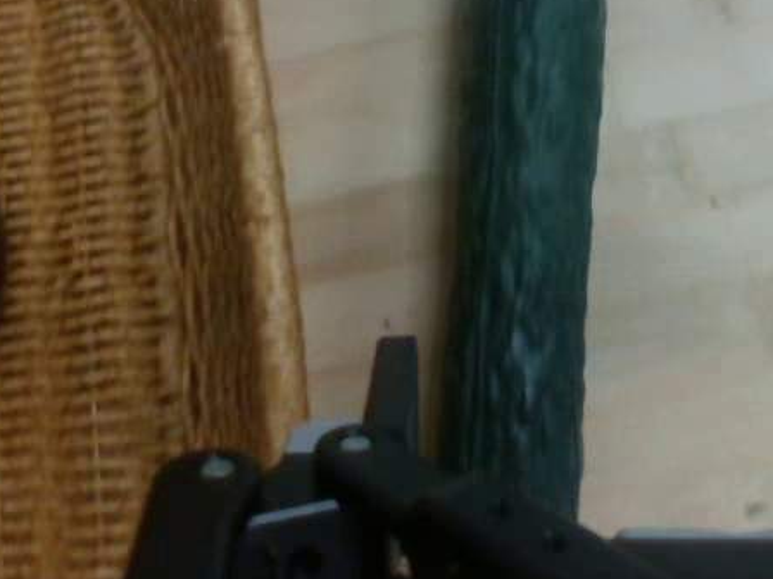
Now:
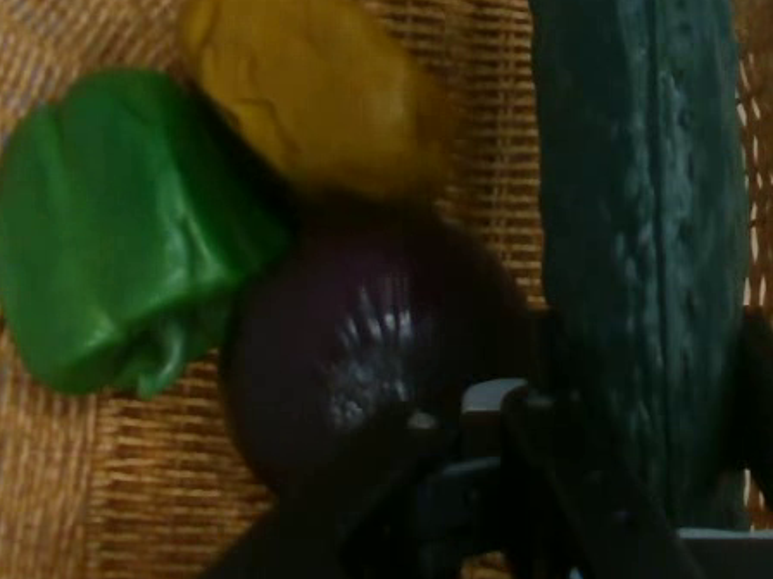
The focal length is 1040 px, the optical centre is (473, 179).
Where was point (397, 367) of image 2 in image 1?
out of view
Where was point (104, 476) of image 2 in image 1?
out of view
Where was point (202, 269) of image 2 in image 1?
out of view
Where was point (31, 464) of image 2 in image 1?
out of view
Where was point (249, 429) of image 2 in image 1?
out of view
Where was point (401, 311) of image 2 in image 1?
out of view
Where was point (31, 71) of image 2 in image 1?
out of view
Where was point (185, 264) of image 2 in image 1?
out of view
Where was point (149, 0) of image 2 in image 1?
out of view
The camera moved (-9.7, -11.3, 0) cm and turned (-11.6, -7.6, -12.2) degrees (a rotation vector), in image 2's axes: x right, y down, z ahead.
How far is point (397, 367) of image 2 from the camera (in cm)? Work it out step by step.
Same point in image 1: out of view, so can't triangulate
Estimated depth: about 24.2 cm
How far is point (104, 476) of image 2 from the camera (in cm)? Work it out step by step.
Same point in image 1: out of view, so can't triangulate
Estimated depth: about 32.0 cm
